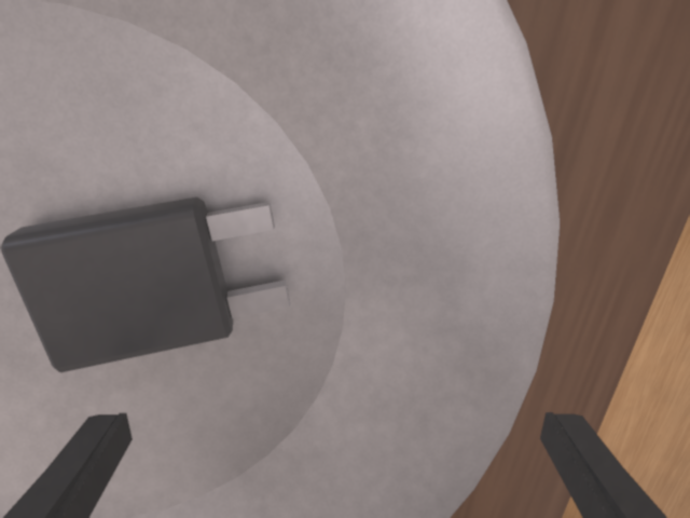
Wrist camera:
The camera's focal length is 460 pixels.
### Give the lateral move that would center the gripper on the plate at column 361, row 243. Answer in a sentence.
It comes to 0.3 in right.

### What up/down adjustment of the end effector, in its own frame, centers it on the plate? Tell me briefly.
Target offset 1.3 in up.

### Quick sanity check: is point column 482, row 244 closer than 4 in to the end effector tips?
Yep.

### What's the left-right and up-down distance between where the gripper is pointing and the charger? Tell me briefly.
1.9 in left and 1.2 in up, roughly.

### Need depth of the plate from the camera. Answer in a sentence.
That's 5.0 in.

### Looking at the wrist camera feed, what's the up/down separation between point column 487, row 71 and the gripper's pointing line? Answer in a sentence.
That's 3.0 in up, gripper frame.

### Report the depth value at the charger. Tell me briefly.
Maybe 4.2 in.

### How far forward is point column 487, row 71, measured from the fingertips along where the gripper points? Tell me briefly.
Around 1.1 in forward.

